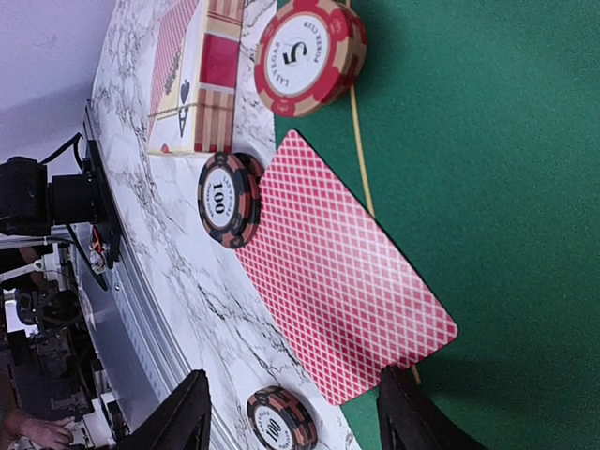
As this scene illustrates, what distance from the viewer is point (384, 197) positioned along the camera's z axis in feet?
0.300

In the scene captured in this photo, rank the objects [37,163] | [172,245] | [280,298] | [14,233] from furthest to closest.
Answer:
[37,163] > [14,233] > [172,245] > [280,298]

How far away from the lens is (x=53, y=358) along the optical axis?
223.0cm

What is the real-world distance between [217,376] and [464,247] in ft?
0.538

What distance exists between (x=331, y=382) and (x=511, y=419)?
67mm

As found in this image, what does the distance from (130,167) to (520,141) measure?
0.937 ft

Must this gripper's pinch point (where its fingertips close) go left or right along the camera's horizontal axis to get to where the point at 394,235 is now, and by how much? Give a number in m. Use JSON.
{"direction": "right", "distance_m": 0.028}

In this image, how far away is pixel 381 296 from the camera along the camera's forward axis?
0.309ft

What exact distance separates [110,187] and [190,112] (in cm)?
25.1

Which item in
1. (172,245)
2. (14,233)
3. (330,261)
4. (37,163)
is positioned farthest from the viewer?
(37,163)

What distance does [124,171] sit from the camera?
28.0cm

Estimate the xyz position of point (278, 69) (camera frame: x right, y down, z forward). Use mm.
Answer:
(-4, -48, 94)

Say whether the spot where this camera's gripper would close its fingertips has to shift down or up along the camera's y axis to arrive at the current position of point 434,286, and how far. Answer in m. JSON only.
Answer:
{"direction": "up", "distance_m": 0.034}

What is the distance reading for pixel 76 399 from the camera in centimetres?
200.5

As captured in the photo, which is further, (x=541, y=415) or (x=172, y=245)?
(x=172, y=245)

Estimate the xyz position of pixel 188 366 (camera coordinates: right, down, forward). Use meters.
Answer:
(-0.075, 0.104, 0.211)

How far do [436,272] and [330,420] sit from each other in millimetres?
80

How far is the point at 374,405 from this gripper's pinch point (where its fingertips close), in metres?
0.030

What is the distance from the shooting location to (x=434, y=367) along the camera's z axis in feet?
0.270

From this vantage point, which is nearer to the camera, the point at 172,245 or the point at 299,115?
the point at 299,115

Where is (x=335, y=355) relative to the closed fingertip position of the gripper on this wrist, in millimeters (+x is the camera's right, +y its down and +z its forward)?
(14, -4, 16)

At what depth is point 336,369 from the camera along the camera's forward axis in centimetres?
11.0

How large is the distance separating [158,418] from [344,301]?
67mm

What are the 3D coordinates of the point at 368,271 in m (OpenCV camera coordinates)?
(0.023, 0.015, 0.097)

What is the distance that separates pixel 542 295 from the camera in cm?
6.1

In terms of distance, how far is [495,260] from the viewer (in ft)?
0.228
